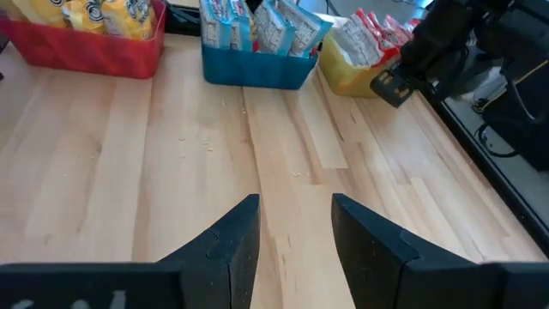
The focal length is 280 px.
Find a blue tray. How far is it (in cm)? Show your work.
Pixel: (235, 68)
Edges: (202, 63), (308, 74)
Size in pixels = sqrt((308 - 202)^2 + (74 - 63)^2) = 107 px
Actual size ≈ 16.9 cm
Depth = focal length * actual size / size in pixels = 280 * 16.9 / 107 = 44.2 cm
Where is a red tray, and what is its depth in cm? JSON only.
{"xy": [54, 47], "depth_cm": 36.0}
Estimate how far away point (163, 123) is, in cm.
37.2
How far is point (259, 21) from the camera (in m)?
0.422
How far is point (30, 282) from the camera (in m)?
0.035
